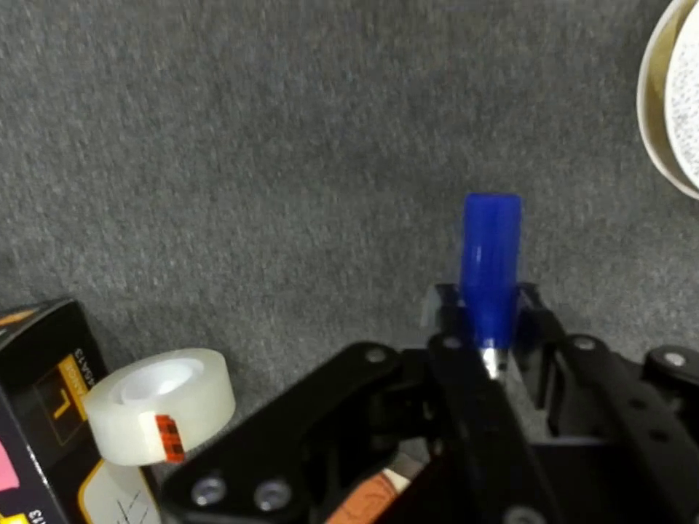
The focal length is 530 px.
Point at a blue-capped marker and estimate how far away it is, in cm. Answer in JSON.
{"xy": [492, 209], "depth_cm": 16.0}
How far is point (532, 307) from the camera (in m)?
0.153
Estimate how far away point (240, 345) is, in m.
0.239
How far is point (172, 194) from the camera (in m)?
0.218
